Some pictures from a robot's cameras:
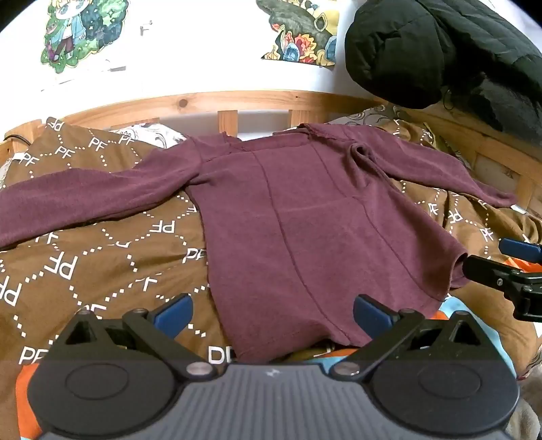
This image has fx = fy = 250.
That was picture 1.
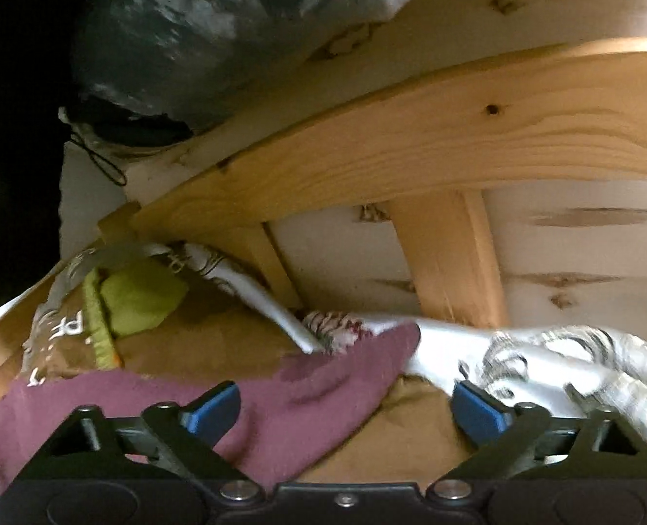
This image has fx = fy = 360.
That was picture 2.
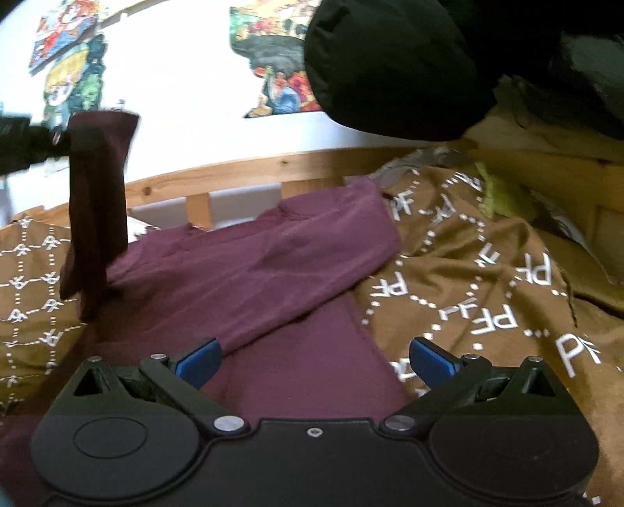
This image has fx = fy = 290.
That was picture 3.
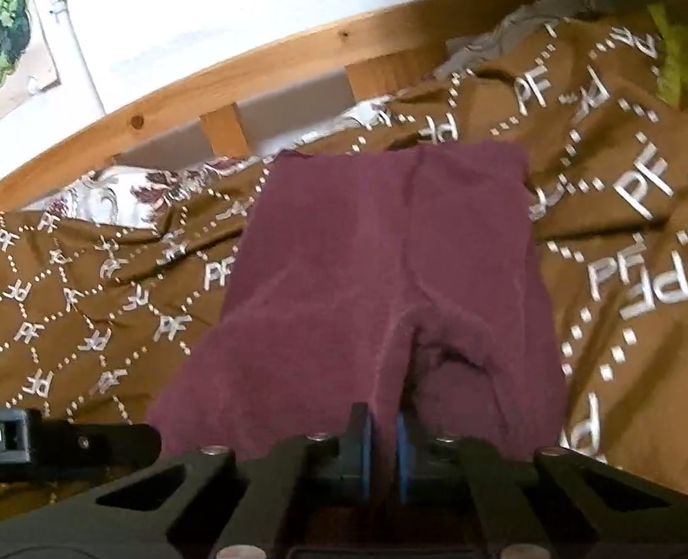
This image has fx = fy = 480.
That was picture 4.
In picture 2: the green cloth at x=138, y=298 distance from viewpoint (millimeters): 300
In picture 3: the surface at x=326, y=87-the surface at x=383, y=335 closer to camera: surface at x=383, y=335
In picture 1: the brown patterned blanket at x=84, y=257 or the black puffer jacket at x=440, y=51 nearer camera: brown patterned blanket
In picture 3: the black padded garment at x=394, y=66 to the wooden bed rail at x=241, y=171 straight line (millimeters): 383
